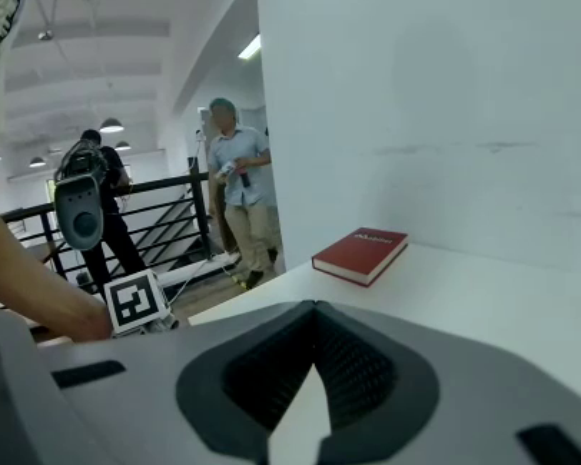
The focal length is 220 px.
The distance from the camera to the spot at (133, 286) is 0.237 metres.
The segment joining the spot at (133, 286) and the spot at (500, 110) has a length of 0.730 metres.
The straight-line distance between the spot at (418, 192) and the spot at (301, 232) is 0.617 metres.
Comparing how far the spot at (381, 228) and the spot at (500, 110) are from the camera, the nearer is the spot at (500, 110).
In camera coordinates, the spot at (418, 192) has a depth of 0.535 metres.
